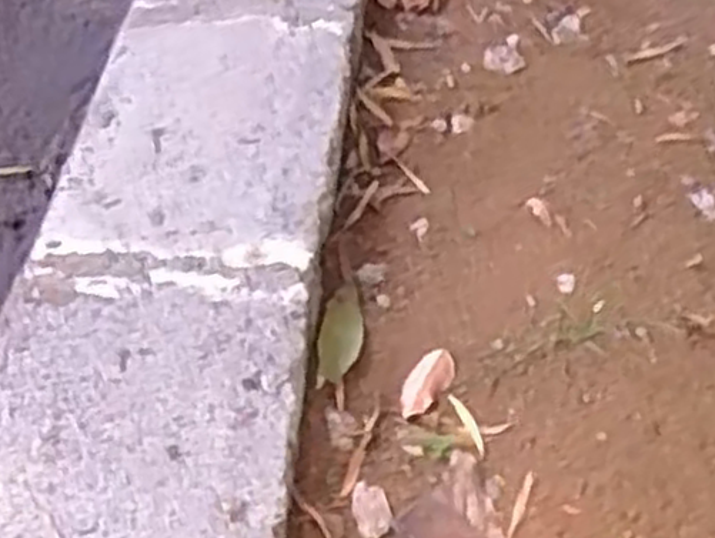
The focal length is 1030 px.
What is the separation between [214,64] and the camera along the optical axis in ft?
3.63

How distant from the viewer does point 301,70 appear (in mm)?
1095

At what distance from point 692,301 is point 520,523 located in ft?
1.05

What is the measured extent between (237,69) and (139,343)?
370mm

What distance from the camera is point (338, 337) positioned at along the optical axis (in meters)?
0.94

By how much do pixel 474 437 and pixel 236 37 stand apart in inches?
20.81

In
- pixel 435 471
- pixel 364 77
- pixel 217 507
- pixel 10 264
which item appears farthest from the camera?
pixel 364 77

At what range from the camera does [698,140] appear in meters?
1.23

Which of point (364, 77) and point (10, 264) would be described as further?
point (364, 77)

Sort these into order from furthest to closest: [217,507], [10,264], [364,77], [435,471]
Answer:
1. [364,77]
2. [10,264]
3. [435,471]
4. [217,507]

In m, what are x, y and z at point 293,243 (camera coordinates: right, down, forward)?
(-0.060, -0.023, 0.942)

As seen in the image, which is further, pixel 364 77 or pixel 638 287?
pixel 364 77

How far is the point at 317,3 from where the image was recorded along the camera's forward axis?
3.887 ft

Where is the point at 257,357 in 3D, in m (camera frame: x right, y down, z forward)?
(-0.085, 0.075, 0.859)

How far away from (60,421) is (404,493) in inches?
11.38

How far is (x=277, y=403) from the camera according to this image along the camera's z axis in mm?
831

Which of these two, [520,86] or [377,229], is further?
[520,86]

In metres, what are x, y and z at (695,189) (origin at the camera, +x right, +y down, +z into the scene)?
(0.365, -0.086, 1.163)

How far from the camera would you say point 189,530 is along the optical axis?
0.74m

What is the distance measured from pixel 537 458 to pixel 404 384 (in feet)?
0.43

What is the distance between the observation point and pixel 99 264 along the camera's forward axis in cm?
92.0

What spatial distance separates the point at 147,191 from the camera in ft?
3.22

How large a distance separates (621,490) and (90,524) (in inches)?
17.63
